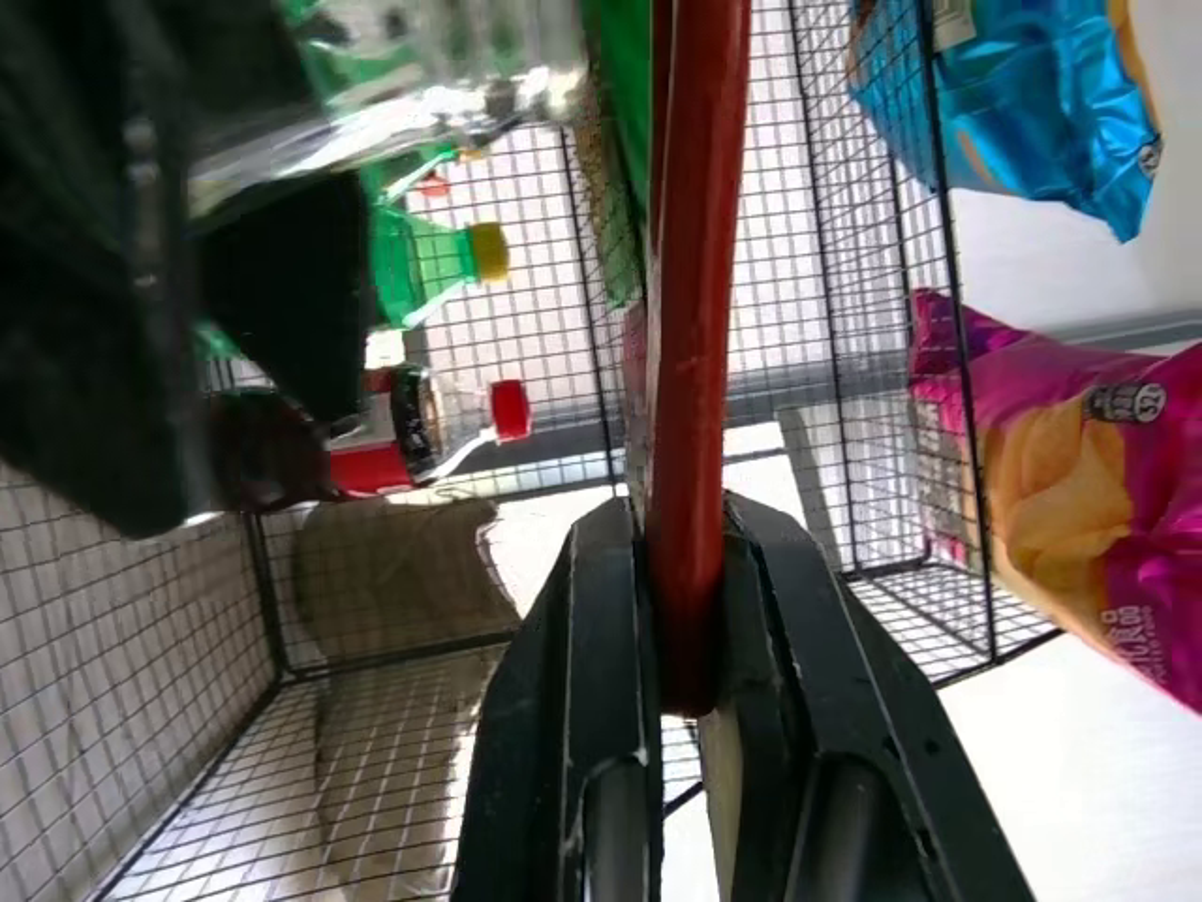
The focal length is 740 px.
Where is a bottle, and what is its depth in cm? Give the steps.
Location: (427, 421)
Edge pixels: (416, 367), (437, 478)
Span in pixels = sqrt((437 - 416)**2 + (478 - 367)**2) = 113 px
True span ~ 5.4 cm
Distance = focal length * true span / span in pixels = 740 * 5.4 / 113 = 35.4 cm
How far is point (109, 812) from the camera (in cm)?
23.5
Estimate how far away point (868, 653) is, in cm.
6.5
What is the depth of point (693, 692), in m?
0.072
